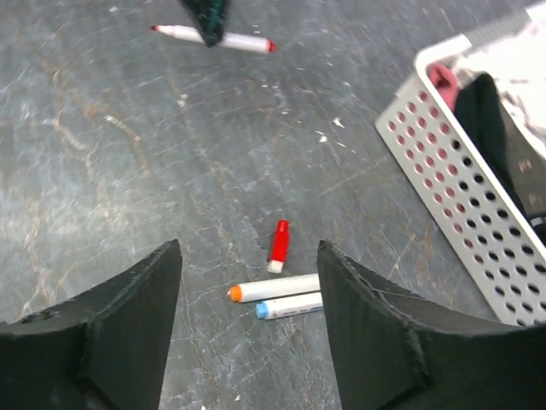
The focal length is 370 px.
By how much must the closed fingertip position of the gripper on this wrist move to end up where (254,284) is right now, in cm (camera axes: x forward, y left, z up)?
(12.2, 0.4, -4.1)

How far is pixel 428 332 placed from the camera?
0.061m

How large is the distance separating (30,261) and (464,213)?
1.072ft

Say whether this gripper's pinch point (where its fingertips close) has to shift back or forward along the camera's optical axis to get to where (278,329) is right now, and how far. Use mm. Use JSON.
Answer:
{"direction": "forward", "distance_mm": 125}

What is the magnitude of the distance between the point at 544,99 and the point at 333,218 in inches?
7.22

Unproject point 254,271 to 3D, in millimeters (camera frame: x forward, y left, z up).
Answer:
(283, 15, -51)

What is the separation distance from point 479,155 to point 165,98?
0.804 feet

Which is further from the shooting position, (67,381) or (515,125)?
(515,125)

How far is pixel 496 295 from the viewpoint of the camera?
1.020 feet

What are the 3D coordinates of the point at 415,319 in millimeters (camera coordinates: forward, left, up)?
(74, -28, -22)

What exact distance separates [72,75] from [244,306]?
0.231m

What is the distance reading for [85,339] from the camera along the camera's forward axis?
2.56 inches

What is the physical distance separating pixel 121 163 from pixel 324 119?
0.183 meters

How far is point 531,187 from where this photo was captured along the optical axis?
0.271 meters

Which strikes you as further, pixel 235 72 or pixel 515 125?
pixel 235 72

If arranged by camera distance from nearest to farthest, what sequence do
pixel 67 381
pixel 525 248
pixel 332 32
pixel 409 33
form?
pixel 67 381
pixel 525 248
pixel 332 32
pixel 409 33

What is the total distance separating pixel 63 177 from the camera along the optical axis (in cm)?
26.6

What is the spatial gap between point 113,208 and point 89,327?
0.220 m

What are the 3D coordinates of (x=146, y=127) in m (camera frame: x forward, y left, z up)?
(0.295, 0.104, 0.063)

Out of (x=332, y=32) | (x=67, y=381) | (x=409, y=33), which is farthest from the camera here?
(x=409, y=33)

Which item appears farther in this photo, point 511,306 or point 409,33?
point 409,33

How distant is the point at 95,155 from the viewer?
0.277 metres

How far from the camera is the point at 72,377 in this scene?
6.0 cm

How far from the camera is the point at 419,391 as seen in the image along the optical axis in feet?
0.212

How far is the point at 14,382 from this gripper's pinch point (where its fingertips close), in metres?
0.103

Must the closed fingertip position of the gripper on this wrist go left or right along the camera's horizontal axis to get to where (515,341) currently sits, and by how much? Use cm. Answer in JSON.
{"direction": "right", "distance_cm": 3.8}

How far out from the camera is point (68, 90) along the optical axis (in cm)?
28.7
